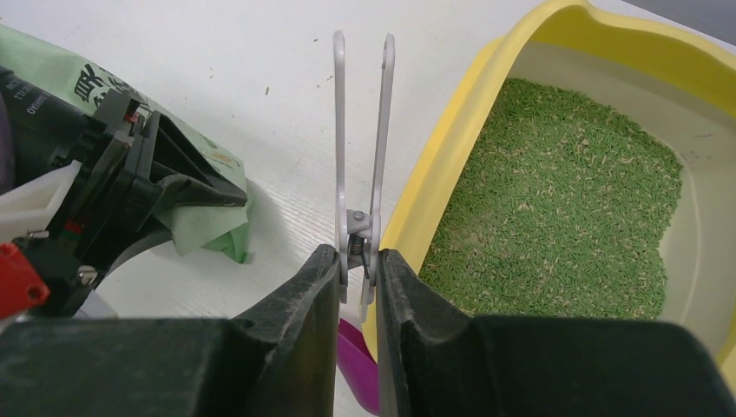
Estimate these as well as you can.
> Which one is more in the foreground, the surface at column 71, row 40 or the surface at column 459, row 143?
the surface at column 459, row 143
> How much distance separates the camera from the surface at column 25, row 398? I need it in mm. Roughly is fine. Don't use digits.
twenty-nine millimetres
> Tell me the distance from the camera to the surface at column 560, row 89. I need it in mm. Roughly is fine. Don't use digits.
four hundred eighteen millimetres
